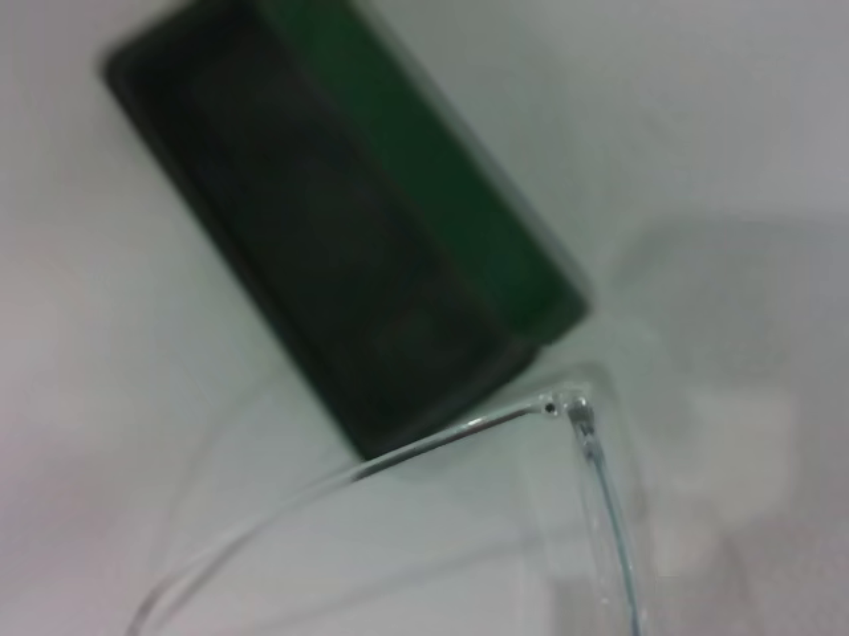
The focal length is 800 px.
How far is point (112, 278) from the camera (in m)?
0.247
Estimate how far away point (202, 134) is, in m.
0.260
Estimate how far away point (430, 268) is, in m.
0.247
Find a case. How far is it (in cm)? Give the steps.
Pixel: (360, 265)
Endpoints: (232, 271), (454, 118)
Apparent size = sqrt((454 - 232)^2 + (271 - 118)^2) = 270 px
True size ≈ 8.6 cm
Distance = focal length * true size / apparent size = 800 * 8.6 / 270 = 25.5 cm
